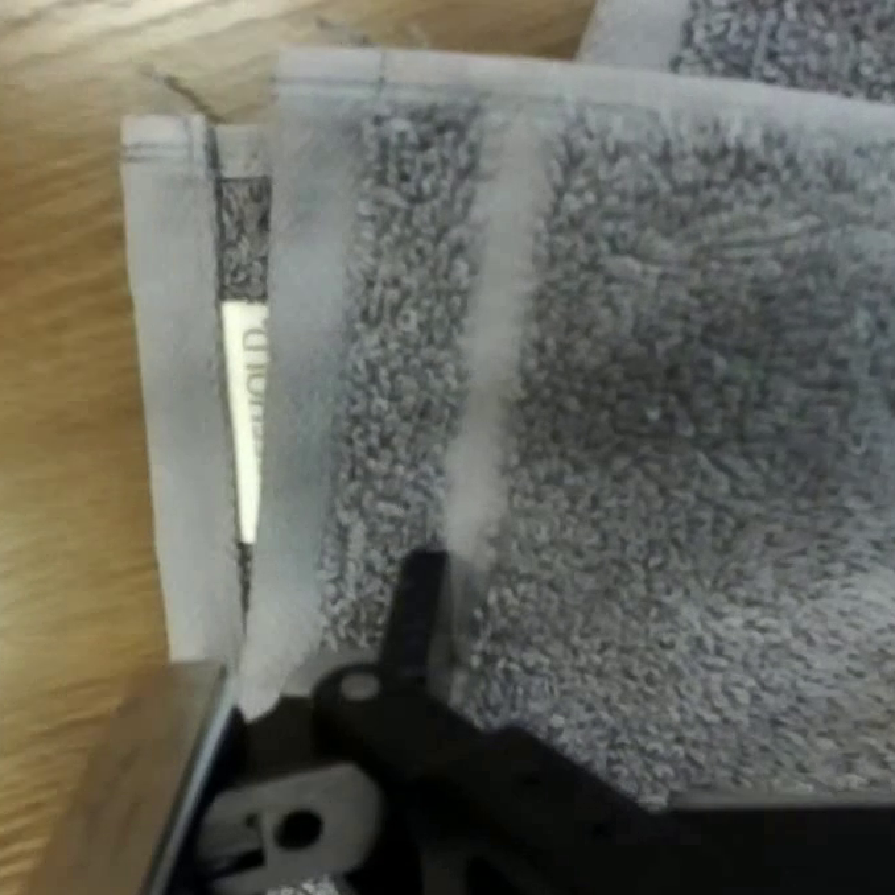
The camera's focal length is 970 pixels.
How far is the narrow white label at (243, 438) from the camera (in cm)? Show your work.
True size ≈ 3.9 cm
Opposite edges: (243, 301), (243, 544)
Apparent size = 544 - 301 = 243 px
Distance from the camera = focal length · true size / apparent size = 970 · 3.9 / 243 = 15.6 cm
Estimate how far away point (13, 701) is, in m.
0.174
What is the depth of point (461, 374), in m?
0.150
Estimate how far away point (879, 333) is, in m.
0.150
